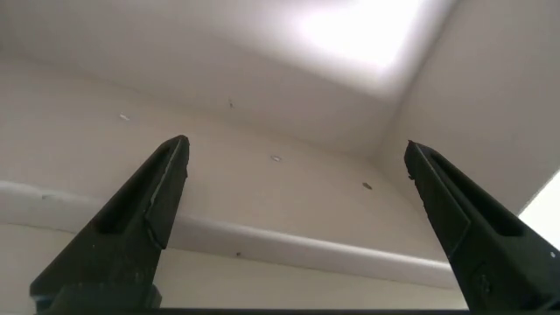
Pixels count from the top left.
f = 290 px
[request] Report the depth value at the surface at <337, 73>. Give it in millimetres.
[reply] The camera is 243 millimetres from the surface at <337, 73>.
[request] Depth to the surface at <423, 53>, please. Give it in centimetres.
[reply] 23.5 centimetres, roughly.
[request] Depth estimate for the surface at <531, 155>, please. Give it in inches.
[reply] 5.6 inches or so.
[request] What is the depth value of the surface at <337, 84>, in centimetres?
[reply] It's 24.7 centimetres away.
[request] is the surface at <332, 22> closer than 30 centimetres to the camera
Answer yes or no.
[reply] Yes
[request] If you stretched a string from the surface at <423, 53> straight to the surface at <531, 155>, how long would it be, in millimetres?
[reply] They're about 126 millimetres apart.
